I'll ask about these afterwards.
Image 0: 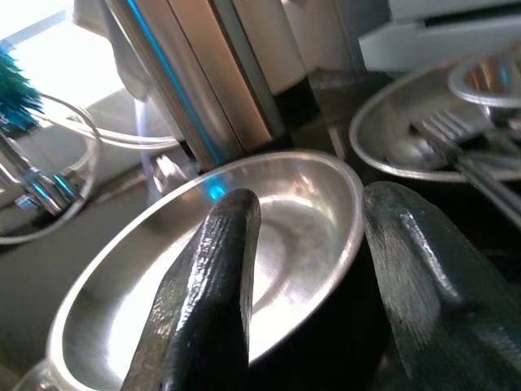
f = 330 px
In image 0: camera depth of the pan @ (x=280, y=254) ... 19.3 cm
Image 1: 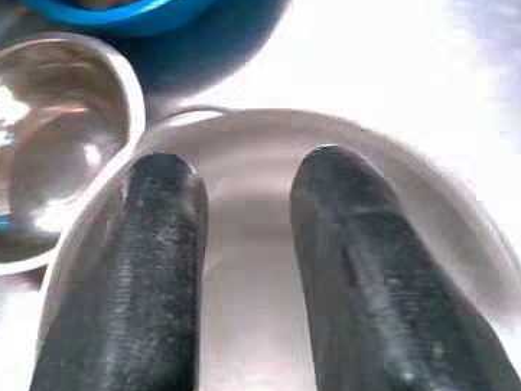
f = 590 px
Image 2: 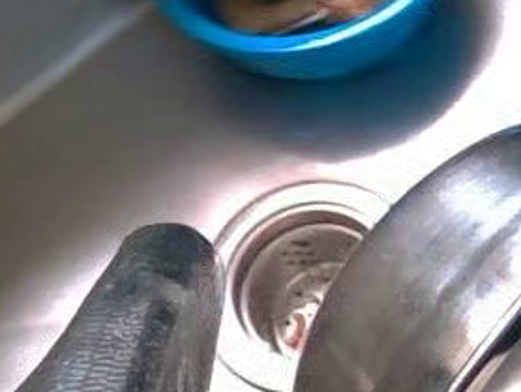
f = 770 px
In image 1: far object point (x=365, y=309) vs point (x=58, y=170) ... point (x=58, y=170)
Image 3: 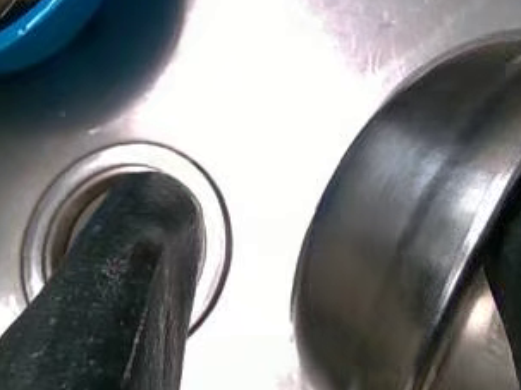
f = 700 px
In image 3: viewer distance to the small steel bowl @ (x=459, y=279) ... 8.5 cm
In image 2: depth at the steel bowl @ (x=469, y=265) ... 8.9 cm
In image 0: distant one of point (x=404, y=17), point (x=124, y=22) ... point (x=404, y=17)
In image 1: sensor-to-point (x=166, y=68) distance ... 32.4 cm
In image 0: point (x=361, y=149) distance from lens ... 19.6 cm
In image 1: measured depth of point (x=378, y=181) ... 8.4 cm
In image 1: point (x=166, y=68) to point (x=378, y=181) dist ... 25.9 cm
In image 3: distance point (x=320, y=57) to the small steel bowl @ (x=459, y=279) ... 22.3 cm
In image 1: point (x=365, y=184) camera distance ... 8.3 cm
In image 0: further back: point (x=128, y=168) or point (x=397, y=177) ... point (x=128, y=168)
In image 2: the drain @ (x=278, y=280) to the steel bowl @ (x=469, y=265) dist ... 25.0 cm
